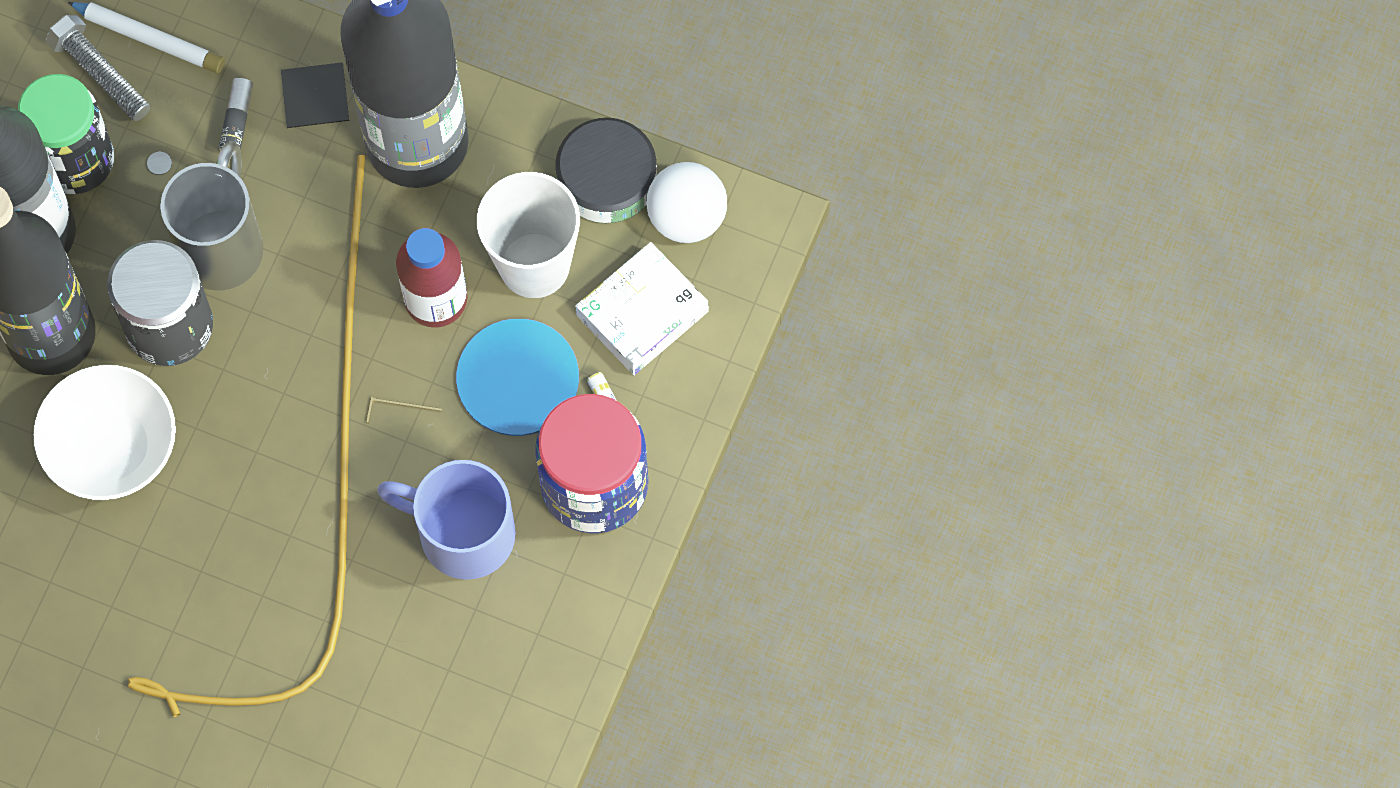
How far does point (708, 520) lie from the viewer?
423.0cm

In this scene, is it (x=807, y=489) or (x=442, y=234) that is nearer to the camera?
(x=442, y=234)

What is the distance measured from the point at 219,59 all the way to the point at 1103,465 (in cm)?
104.8

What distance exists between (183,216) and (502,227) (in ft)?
0.88

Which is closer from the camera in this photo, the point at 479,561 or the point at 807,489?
the point at 479,561

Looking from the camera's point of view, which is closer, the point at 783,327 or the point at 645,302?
the point at 645,302

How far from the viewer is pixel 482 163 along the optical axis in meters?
3.66

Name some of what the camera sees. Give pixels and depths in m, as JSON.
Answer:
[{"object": "battery", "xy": [236, 112], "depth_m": 3.653}, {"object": "mug", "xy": [214, 220], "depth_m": 3.638}]

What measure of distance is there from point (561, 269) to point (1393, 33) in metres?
1.19

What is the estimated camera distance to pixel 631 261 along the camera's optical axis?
359.6 cm

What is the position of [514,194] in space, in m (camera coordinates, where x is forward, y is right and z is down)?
(3.562, -0.153, -0.165)

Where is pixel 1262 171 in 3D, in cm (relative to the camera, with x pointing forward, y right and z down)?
(433.9, 56.5, -22.4)

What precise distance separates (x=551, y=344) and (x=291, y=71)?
334 mm

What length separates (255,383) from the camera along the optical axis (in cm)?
359.6

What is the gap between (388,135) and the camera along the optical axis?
3543 mm

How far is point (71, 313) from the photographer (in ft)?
11.53

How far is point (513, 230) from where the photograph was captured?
3.61 m

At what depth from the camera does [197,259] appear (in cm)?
355.4
